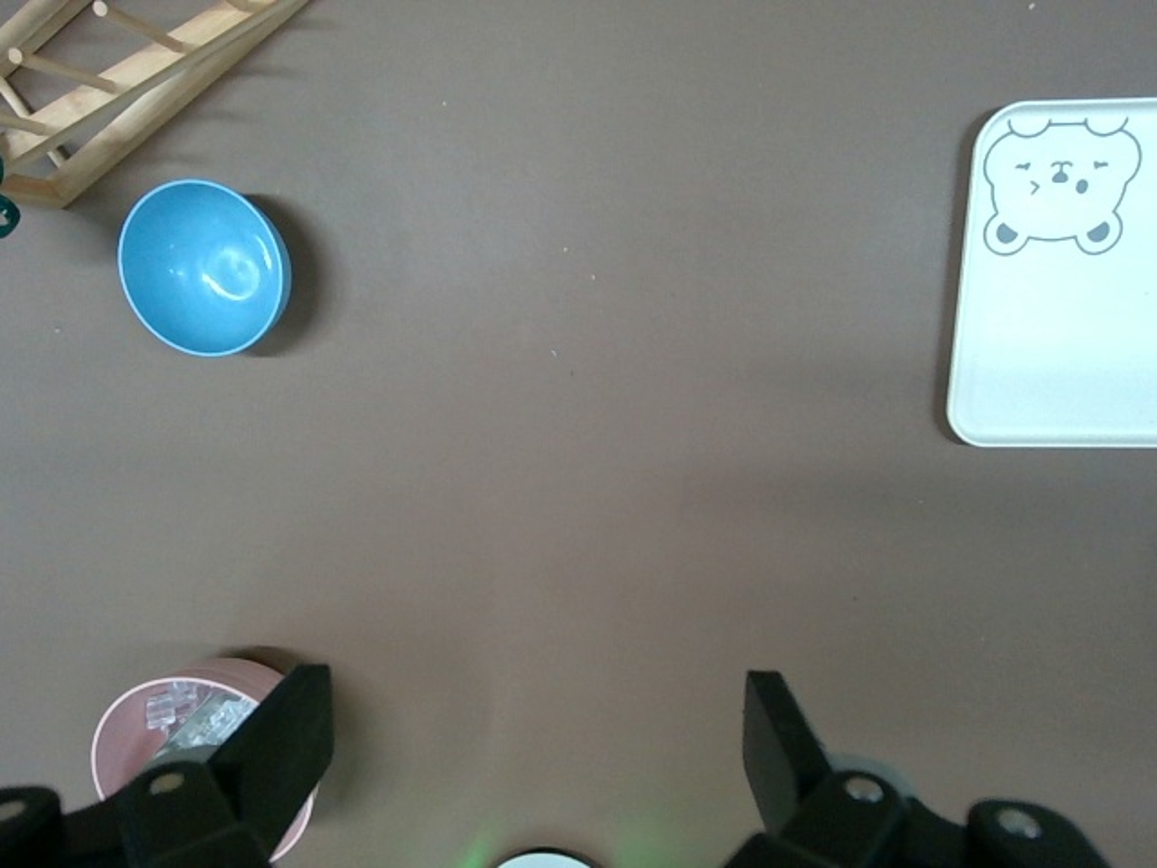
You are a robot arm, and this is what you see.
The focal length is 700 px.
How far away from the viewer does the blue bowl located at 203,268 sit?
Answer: 579 mm
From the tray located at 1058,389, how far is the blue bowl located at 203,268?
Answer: 716 mm
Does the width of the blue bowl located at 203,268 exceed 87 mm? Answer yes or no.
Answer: yes
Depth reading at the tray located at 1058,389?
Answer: 574 mm
